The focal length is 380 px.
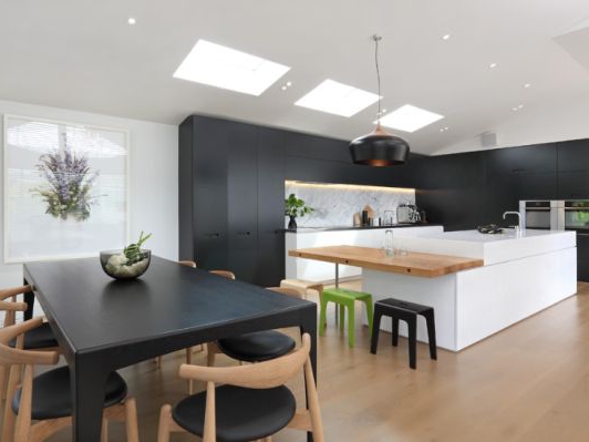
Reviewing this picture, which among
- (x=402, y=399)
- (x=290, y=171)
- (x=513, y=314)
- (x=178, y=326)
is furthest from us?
(x=290, y=171)

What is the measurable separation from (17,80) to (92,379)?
375 cm

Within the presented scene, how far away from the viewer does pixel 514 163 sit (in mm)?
6914

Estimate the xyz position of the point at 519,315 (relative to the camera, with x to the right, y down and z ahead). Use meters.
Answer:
(2.43, 1.01, 4.14)

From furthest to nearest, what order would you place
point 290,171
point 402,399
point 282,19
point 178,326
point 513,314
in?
point 290,171
point 513,314
point 282,19
point 402,399
point 178,326

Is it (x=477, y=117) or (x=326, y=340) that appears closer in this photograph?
(x=326, y=340)

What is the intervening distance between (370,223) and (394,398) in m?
4.97

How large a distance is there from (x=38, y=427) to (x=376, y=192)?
23.2 feet

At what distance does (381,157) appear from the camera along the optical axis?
2.68m

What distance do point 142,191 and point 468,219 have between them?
601 centimetres

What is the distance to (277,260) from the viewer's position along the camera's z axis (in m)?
5.57

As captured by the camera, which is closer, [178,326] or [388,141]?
[178,326]

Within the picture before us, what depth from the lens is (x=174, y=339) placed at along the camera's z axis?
1.31 meters

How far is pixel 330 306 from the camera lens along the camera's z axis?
481 cm

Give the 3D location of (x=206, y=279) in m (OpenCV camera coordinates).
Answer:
(-0.55, 0.36, 2.32)

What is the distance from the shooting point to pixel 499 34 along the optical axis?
13.7ft

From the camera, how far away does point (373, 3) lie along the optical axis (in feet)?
11.0

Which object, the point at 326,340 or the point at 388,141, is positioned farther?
the point at 326,340

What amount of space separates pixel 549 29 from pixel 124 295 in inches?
197

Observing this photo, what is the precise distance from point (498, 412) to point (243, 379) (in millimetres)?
1866

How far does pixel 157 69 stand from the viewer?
149 inches

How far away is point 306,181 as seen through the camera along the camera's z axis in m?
6.06

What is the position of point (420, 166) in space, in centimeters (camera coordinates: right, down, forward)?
(267, -116, 811)
